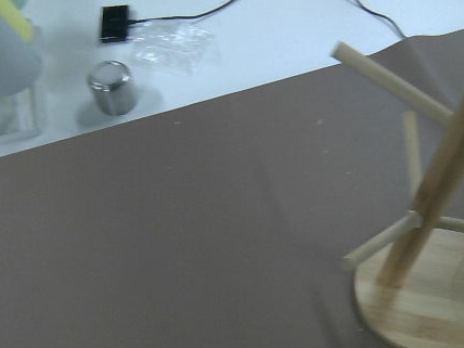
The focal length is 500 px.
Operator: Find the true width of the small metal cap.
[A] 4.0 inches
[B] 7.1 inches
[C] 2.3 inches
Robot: [C]
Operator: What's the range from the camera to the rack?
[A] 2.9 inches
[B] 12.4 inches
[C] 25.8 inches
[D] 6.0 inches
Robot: [B]
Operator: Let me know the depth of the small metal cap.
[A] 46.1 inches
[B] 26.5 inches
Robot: [B]
